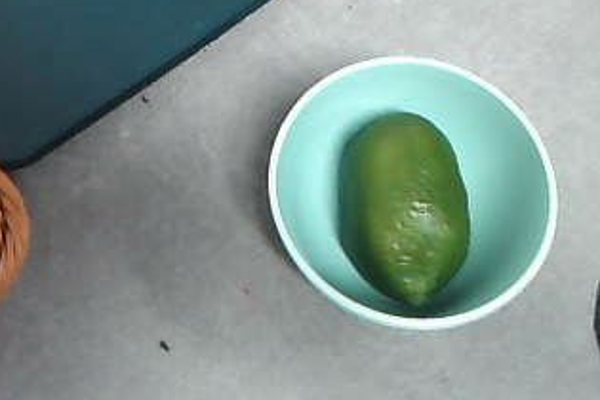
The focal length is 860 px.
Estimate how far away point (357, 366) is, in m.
0.382
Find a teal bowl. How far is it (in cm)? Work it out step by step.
Location: (501, 153)
Endpoints: (269, 193), (555, 193)
Size in the image = 555 - 269 = 286 px
Physical size ≈ 12.0 cm
Depth = focal length × physical size / size in the image = 860 × 12.0 / 286 = 36.1 cm
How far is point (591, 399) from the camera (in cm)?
37.9
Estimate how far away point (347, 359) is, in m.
0.383
